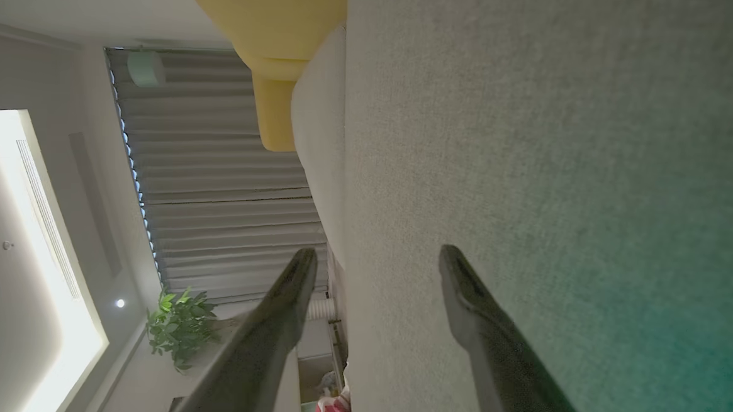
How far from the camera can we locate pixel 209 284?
12.735 ft

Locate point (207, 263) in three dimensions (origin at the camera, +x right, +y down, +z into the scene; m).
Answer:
(-1.950, 0.707, 3.798)

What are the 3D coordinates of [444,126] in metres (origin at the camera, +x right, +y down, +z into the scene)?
(0.035, -0.035, 0.142)

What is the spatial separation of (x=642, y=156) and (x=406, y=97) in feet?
0.410

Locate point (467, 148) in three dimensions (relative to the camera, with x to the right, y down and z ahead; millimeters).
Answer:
(41, -23, 127)

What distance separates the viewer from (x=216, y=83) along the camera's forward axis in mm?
3295

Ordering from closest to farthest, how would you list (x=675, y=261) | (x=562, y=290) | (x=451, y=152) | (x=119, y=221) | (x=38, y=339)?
(x=675, y=261) < (x=562, y=290) < (x=451, y=152) < (x=38, y=339) < (x=119, y=221)

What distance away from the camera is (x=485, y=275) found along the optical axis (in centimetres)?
12.1

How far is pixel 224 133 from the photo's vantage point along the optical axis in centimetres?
343.9

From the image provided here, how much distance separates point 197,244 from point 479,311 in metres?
4.191

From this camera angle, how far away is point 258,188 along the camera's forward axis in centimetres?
368.7

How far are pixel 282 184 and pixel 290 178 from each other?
0.113m

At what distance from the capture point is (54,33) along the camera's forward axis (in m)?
2.323

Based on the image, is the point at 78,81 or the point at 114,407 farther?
the point at 78,81

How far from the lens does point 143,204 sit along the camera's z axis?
3.456 m

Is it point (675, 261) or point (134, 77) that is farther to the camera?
point (134, 77)

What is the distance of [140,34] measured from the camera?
248.6 centimetres

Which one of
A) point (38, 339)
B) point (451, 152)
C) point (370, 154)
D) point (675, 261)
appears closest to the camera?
point (675, 261)

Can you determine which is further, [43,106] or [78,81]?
[78,81]

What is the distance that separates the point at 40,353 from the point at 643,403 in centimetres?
362.8

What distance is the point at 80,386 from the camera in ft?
8.135

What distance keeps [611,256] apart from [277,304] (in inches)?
3.46

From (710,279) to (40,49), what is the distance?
384.4 centimetres
